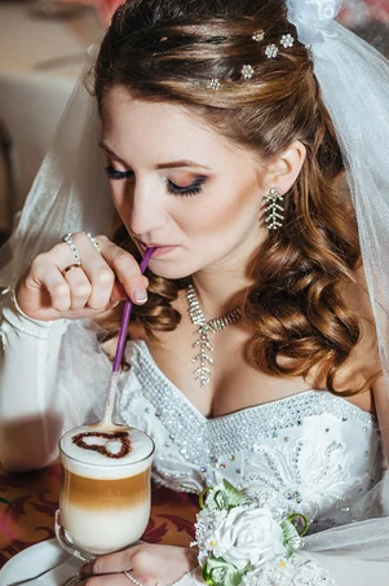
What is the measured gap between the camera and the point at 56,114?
3950 millimetres

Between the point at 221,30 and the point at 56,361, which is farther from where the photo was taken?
the point at 56,361

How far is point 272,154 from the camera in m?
1.62

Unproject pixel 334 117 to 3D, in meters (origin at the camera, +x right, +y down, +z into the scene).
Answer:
(0.23, -0.29, 1.62)

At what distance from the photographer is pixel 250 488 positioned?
1.42 metres

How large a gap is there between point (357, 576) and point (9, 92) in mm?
3109

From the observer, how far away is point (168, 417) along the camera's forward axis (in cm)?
185

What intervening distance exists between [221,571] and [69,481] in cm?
24

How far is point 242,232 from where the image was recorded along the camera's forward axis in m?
1.65

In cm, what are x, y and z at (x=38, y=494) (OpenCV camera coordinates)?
(-27, 35, 170)

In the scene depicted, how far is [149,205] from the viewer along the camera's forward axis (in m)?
1.52

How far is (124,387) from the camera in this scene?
6.32 feet

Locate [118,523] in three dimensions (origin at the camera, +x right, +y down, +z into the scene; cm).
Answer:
(-11, 32, 136)

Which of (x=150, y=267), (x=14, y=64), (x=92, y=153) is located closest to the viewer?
(x=150, y=267)

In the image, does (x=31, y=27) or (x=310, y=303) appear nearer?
(x=310, y=303)

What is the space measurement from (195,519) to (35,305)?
17.9 inches

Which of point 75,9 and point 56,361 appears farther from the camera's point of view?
point 75,9

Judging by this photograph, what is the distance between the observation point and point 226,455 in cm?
178

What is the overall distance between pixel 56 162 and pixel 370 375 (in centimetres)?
77

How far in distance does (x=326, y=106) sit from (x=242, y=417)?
0.56m

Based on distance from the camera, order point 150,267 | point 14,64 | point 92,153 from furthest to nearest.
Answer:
point 14,64 > point 92,153 > point 150,267

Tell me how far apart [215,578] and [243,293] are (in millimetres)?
661

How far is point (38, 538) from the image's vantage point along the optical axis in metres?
1.56
